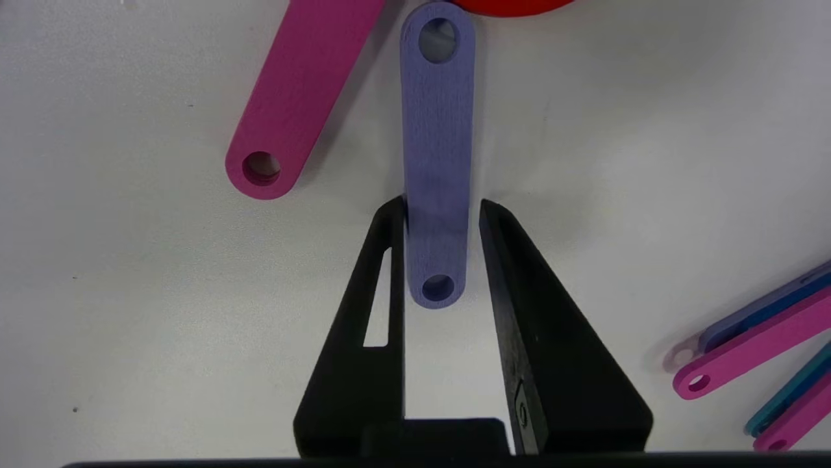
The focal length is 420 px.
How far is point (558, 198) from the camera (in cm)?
12.5
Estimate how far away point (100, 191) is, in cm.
10.4
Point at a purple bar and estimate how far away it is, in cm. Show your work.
Pixel: (437, 149)
Opposite edges: (404, 154), (472, 154)
Size in pixels = 472 - 404 = 68 px
Physical size ~ 1.7 cm
Distance = focal length * physical size / size in pixels = 420 * 1.7 / 68 = 10.5 cm
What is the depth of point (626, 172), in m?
0.124
